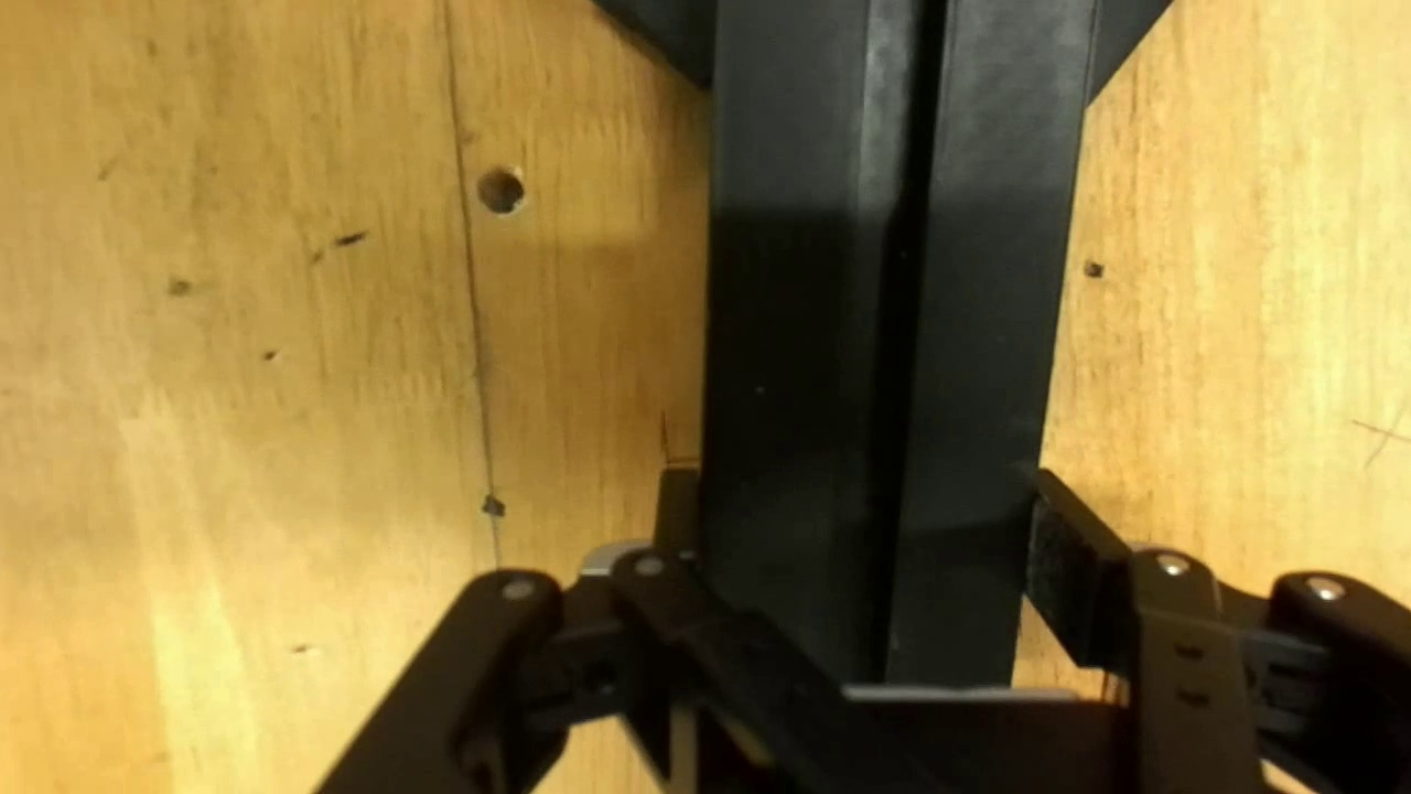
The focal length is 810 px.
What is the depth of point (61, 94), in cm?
16.6
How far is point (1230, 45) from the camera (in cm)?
18.1
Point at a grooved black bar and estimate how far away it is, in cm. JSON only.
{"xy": [1016, 40], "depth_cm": 13.1}
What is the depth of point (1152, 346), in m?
0.187
